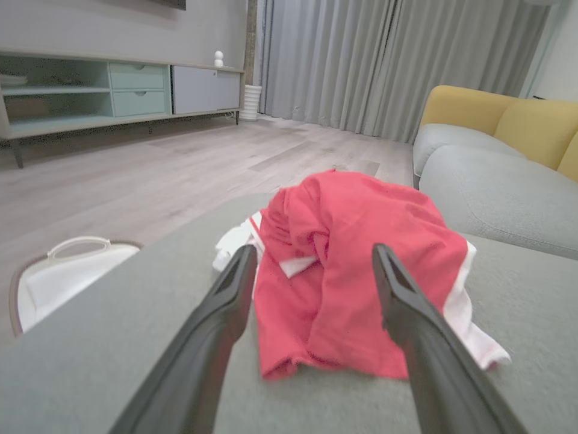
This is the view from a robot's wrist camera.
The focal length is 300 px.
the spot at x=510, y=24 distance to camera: 277.2 cm.
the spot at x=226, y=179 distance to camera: 160.7 cm.
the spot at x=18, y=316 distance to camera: 50.1 cm.
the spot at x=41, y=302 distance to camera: 56.5 cm.
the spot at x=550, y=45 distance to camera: 243.2 cm.
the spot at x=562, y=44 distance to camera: 221.3 cm.
